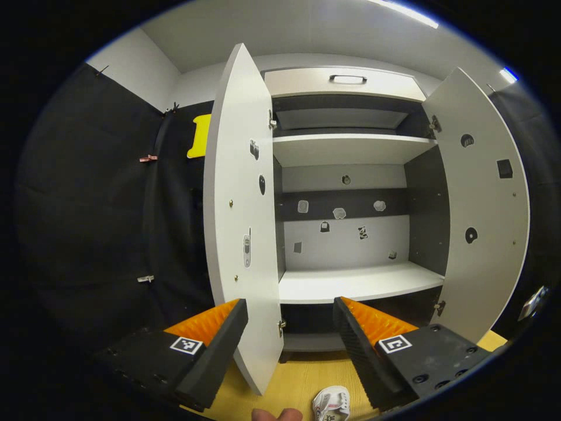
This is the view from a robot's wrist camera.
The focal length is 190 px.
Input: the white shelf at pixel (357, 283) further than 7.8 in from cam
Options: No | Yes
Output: Yes
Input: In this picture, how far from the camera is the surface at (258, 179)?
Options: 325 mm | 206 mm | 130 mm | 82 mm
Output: 325 mm
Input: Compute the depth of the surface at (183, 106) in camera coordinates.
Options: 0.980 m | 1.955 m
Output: 0.980 m
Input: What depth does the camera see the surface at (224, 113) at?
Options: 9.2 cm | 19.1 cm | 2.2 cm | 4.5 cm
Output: 19.1 cm
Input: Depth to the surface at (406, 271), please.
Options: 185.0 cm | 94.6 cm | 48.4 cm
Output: 48.4 cm
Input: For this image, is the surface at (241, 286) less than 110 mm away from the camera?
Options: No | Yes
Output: No
